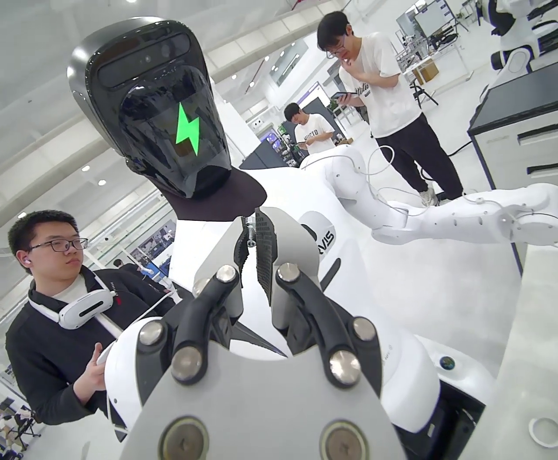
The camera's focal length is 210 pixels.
I want to know how far pixel x=226, y=295 is from the camera. Tell me briefly.
=> 8.2 centimetres from the camera.
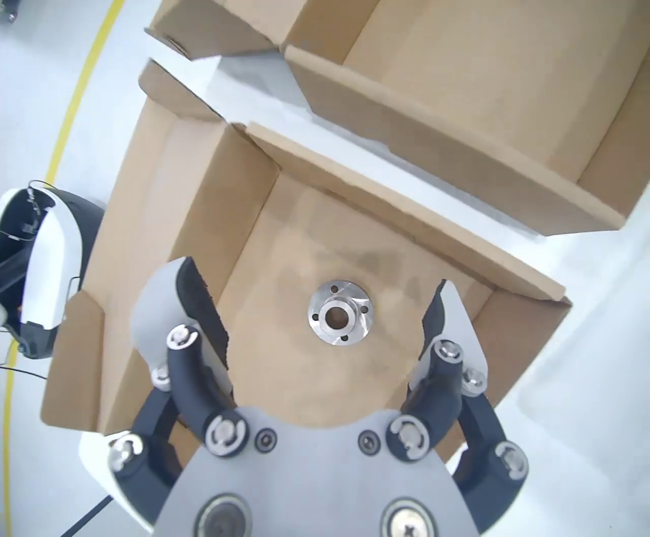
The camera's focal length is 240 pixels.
I want to know how far the round metal flange located at x=339, y=316 is from the camera. Tell me briefly.
=> 20.0 centimetres from the camera.
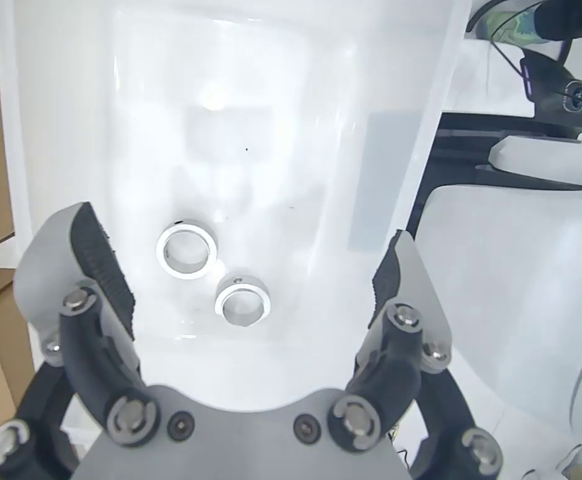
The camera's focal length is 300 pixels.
I want to know how far pixel x=311, y=310 is from the camera. Tell me briefly.
=> 28.8 centimetres from the camera.
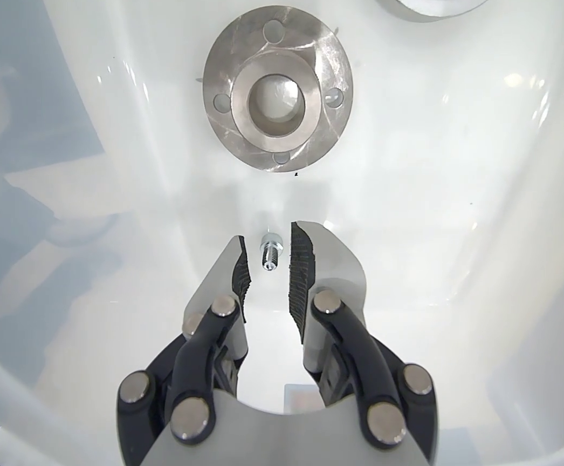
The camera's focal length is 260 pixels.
I want to know how far pixel x=518, y=72 is from the camera. Tell me briefly.
=> 9.6 centimetres from the camera.
